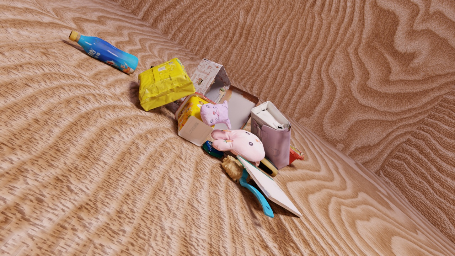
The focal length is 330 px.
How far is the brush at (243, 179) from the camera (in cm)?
79.7
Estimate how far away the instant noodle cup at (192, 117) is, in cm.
93.1
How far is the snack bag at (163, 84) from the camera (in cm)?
98.2
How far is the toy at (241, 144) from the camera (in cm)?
92.3
